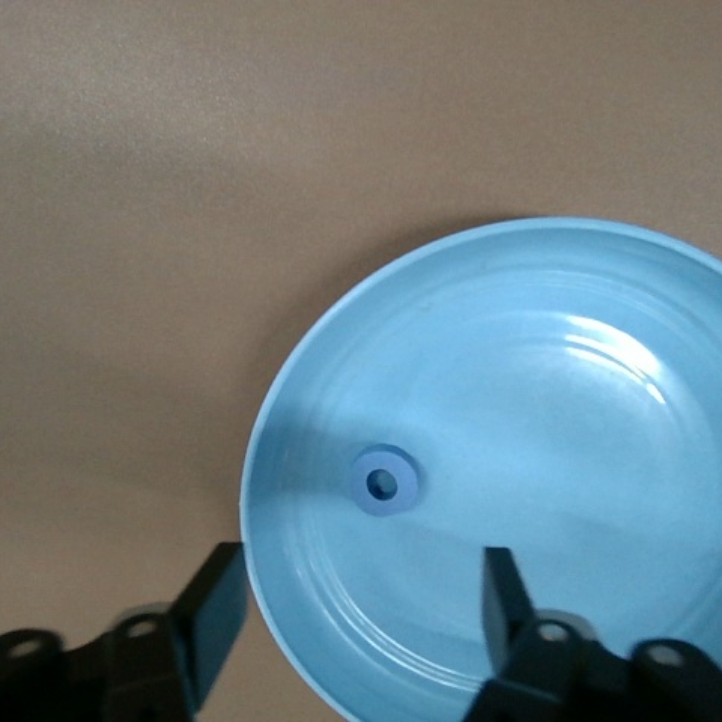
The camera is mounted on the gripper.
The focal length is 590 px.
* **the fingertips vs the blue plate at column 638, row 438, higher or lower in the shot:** Lower
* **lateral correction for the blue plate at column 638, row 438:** Right
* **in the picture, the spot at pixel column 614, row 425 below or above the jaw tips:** Above
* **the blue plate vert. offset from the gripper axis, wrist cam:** Up: 3.4 centimeters
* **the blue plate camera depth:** 20.3 centimeters
